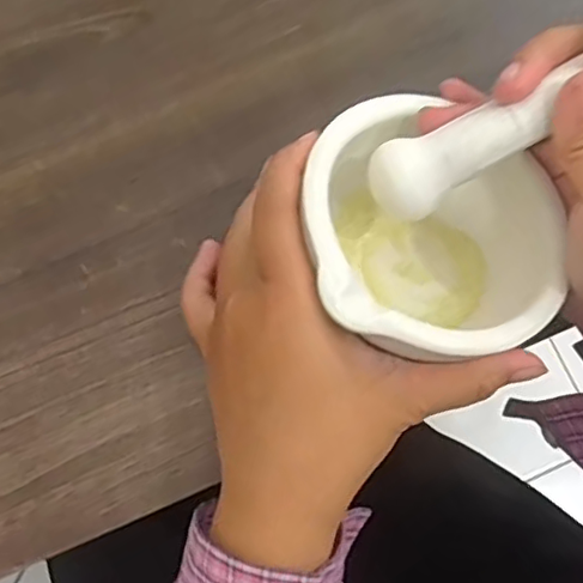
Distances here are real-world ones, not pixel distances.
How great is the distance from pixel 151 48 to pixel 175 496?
19.5 cm

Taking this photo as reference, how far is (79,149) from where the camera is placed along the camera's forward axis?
297mm

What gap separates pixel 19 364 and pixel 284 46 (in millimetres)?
179

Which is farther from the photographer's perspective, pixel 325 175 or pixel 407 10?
pixel 407 10

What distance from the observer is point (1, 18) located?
0.313m

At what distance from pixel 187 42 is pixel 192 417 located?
0.547 feet

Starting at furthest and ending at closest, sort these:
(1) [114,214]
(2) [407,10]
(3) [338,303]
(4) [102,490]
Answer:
1. (2) [407,10]
2. (1) [114,214]
3. (4) [102,490]
4. (3) [338,303]

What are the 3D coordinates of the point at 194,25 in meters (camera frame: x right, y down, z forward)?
(-0.044, -0.120, 0.310)

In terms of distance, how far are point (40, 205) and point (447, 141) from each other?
17.2 centimetres

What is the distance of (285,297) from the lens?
0.704ft

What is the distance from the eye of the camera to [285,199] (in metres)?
0.225

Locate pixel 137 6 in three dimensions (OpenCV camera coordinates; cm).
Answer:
(-7.1, -13.1, 31.5)

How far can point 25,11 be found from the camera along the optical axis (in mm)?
315

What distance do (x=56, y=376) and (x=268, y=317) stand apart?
0.105 m

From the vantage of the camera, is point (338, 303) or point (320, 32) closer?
point (338, 303)

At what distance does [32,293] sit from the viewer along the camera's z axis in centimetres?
28.0

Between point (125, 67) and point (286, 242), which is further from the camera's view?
point (125, 67)

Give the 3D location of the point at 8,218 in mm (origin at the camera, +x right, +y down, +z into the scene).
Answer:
(-118, -31, 288)

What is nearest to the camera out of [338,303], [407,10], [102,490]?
[338,303]

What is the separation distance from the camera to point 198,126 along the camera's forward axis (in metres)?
0.301

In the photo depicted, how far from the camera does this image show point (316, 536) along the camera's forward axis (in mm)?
211

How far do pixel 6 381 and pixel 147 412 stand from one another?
57 mm

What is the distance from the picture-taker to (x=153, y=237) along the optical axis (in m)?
0.287
